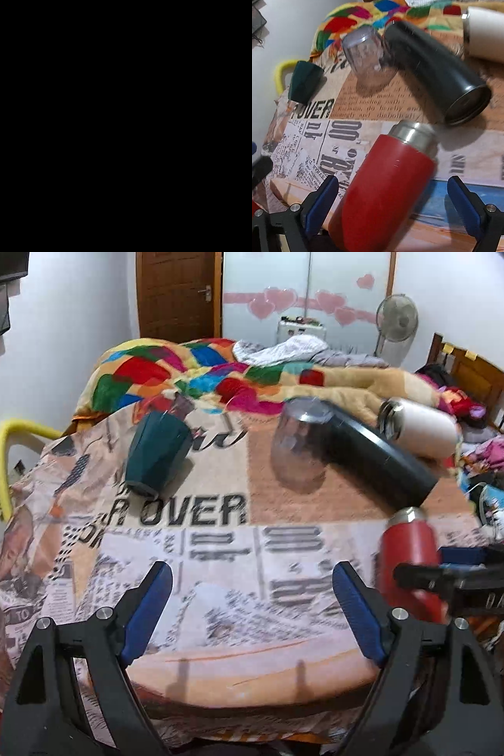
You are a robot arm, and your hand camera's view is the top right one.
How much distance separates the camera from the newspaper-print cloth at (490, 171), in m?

Maybe 0.108m.

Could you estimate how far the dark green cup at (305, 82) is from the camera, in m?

0.269m.

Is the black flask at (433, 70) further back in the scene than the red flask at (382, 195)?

yes

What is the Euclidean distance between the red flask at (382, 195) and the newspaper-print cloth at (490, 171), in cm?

That's roughly 11.1cm.

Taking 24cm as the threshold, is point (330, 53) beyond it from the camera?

yes

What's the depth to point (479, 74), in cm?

Approximately 16.0cm.

